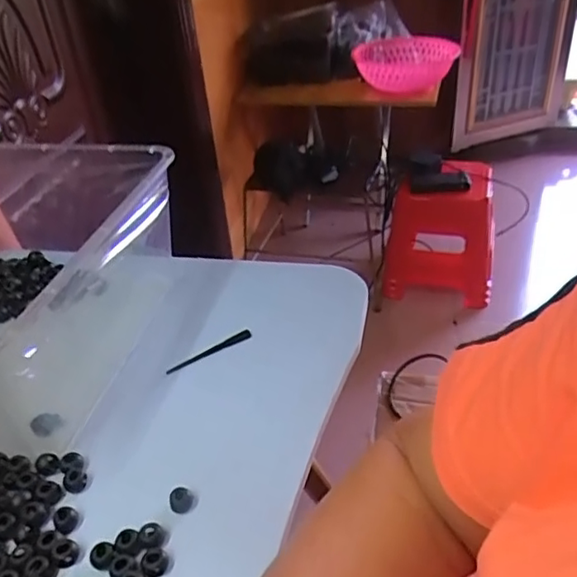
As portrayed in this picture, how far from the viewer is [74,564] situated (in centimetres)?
40.2

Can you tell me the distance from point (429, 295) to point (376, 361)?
12.07 inches

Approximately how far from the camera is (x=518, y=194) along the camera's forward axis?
1801 millimetres

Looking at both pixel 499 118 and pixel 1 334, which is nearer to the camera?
pixel 1 334

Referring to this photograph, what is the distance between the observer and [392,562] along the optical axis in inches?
11.01

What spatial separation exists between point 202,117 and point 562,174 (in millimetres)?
1569

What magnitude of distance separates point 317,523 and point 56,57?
132.6 centimetres

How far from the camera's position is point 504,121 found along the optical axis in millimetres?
2423

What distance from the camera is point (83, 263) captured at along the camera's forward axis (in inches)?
25.82

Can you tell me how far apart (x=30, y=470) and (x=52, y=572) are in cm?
9.6

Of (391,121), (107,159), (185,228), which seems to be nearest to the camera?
(107,159)

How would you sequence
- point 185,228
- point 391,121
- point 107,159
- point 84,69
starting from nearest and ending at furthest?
point 107,159 < point 84,69 < point 185,228 < point 391,121

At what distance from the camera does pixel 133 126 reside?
1676 mm

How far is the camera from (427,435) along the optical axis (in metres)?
0.31

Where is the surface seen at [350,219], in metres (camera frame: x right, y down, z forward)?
(0.241, -0.270, 2.291)

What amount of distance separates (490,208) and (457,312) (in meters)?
0.37

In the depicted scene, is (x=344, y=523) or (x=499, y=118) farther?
(x=499, y=118)

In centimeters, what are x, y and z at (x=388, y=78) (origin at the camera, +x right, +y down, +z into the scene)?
(36.7, -77.5, 215.8)

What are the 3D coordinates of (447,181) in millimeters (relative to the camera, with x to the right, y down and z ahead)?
(441, -296, 1622)

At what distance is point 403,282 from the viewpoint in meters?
1.76

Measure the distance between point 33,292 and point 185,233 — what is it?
3.799 ft

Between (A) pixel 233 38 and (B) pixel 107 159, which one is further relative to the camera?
(A) pixel 233 38

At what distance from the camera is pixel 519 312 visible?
7.152ft
